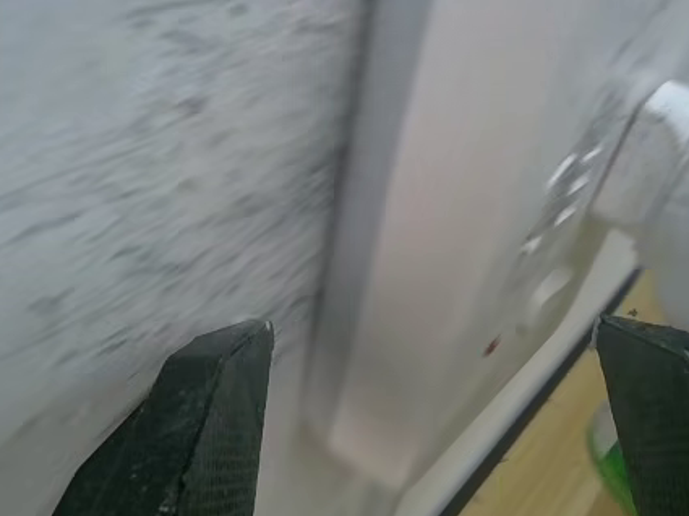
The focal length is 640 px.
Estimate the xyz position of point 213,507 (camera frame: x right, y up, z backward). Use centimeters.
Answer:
(-1.4, -2.7, -6.8)

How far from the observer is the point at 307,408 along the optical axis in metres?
0.12

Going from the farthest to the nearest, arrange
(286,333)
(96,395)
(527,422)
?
(527,422), (286,333), (96,395)

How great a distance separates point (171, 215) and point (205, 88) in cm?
1.6

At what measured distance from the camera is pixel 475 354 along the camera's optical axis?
0.11 metres

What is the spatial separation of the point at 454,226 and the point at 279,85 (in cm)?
3.0

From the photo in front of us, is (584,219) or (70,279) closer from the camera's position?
(70,279)

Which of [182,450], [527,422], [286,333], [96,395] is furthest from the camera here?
[527,422]

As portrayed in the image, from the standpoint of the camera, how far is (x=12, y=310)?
7.2 centimetres

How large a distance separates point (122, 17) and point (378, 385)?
0.07 m

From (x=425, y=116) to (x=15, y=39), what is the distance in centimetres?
4.4

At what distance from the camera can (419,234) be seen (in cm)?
8.8

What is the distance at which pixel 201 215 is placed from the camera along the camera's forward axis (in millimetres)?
86

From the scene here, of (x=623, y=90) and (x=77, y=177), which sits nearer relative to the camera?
(x=77, y=177)

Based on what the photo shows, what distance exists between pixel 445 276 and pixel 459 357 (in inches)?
0.74

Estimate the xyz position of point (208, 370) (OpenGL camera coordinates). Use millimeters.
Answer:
(-15, -13, -72)

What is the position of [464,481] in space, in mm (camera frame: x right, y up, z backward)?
(64, -120, -334)

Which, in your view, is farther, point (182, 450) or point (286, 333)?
point (286, 333)

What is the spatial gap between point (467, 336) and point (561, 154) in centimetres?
3.0

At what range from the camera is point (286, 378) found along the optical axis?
10.9 cm

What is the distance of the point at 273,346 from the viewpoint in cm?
10.3

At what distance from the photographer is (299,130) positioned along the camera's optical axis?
0.09 meters

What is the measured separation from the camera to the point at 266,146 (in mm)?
90
